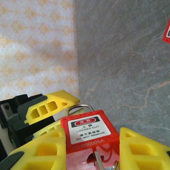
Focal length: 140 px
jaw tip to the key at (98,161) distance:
1.6 cm
